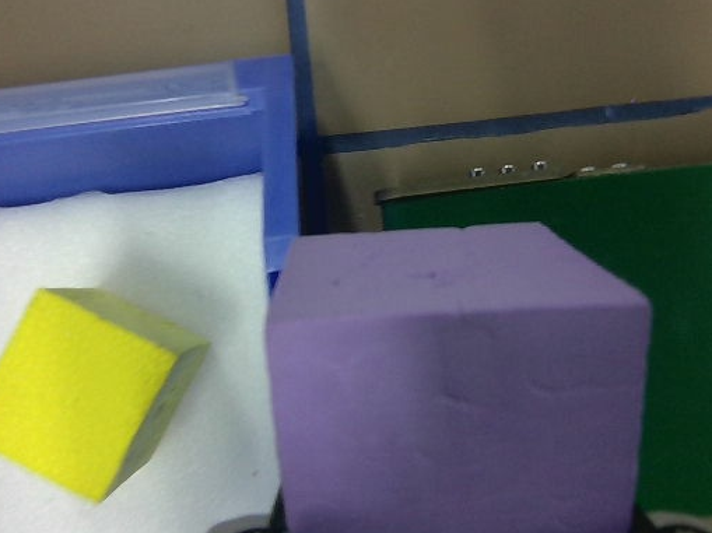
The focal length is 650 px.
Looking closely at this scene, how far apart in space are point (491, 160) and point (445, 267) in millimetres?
246

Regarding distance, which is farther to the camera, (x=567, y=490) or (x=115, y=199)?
(x=115, y=199)

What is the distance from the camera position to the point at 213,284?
30.8 cm

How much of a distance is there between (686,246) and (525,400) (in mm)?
213

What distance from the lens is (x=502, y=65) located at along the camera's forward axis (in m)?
0.348

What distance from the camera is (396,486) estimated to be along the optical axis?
0.103 m

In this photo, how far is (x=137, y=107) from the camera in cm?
28.0

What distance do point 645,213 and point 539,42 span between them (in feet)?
0.417

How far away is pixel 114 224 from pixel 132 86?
0.065 metres

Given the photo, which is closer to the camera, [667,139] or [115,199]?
[115,199]

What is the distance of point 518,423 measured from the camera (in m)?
0.099

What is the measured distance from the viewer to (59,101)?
0.928ft

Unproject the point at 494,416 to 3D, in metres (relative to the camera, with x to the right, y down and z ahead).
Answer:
(0.021, 0.023, 0.099)

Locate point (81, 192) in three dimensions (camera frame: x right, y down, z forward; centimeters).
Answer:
(-13.0, -3.5, 31.3)

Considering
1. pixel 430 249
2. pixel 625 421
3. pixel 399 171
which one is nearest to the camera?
pixel 625 421

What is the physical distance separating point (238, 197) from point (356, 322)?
0.226 metres

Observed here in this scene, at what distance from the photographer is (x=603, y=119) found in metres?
0.346

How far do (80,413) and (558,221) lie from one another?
20.4cm

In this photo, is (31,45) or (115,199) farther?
(31,45)

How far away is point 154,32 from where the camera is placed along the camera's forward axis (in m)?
0.349

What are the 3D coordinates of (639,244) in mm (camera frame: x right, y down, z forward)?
(123, -10, 274)

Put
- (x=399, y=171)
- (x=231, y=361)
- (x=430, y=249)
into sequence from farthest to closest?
(x=399, y=171) > (x=231, y=361) > (x=430, y=249)

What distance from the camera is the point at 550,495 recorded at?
103 mm
